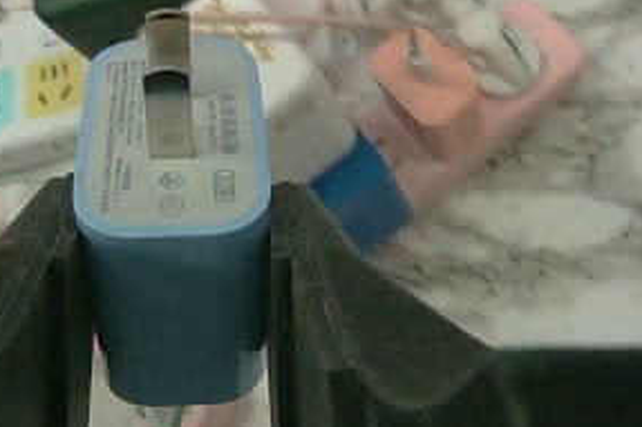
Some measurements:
<question>If you cut the picture in two and binned the half with the blue plug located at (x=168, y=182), which half, right or left, did you bin?</question>
<answer>left</answer>
<question>If the hand sits mid-frame, which side of it, right or left, has more room to spare because of the blue plug?</question>
<answer>right</answer>
